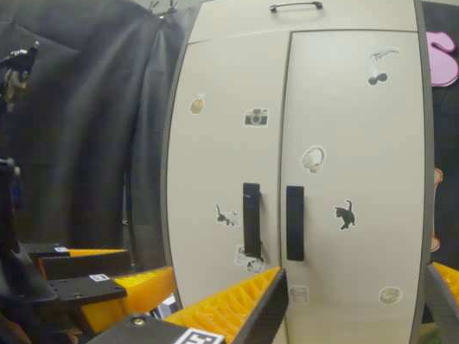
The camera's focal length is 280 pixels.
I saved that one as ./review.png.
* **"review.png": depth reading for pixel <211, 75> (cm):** 56.8
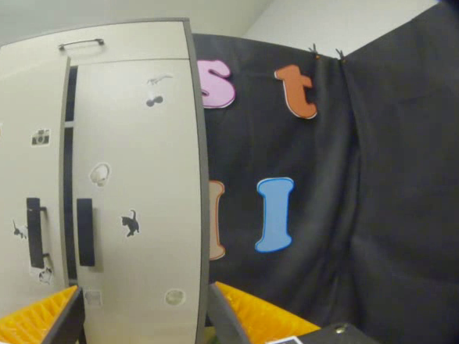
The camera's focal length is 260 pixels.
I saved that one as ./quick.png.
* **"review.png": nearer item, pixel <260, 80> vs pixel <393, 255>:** pixel <393, 255>
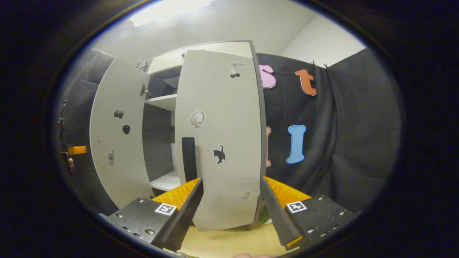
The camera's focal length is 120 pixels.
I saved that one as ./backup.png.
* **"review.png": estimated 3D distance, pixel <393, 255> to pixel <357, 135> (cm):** 25.2
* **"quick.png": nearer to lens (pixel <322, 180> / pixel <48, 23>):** pixel <322, 180>
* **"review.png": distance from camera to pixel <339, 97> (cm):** 44.8
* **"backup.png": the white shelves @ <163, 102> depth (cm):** 47.1
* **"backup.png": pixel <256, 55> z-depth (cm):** 72.0
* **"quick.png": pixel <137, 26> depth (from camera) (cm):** 53.6
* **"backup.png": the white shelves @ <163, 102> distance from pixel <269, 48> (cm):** 241.2
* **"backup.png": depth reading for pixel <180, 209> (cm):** 7.2
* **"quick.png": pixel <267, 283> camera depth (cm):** 93.1
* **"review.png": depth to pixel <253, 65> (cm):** 52.9
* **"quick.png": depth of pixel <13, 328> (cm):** 6.1
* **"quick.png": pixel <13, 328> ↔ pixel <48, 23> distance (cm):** 259.5
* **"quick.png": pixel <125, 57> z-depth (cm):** 50.9
